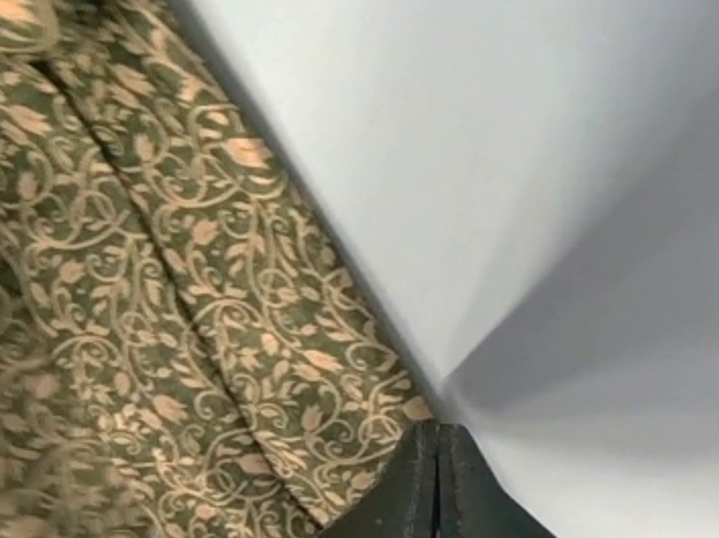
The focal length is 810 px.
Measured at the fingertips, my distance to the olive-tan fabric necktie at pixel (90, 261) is 7 centimetres.
